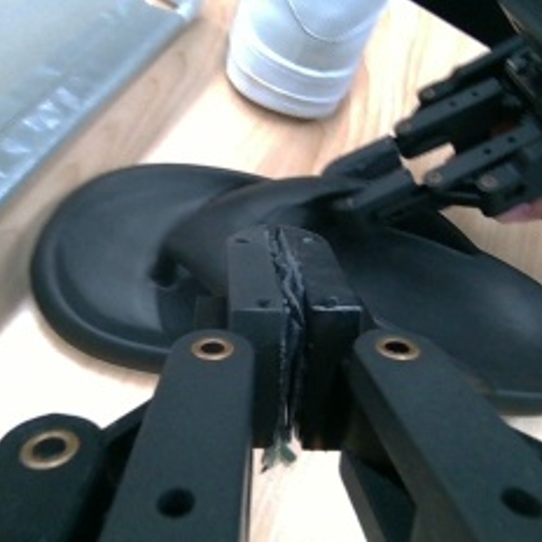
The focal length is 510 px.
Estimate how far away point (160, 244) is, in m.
0.241
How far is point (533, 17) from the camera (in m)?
0.184
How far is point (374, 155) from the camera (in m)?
0.253
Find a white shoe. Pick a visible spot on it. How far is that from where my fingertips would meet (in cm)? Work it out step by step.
Where the fingertips would meet: pixel (267, 270), depth ≈ 11.2 cm
White shoe: pixel (307, 22), depth ≈ 27.2 cm
Ahead = object depth − fingertip depth = 27.2 − 11.2 = 16.0 cm
Right of the fingertips ≈ 3.6 cm
Down from the fingertips ≈ -13.1 cm
Total distance = √(ahead² + right² + down²) = √(16.0² + 3.6² + (-13.1)²) = 21.0 cm
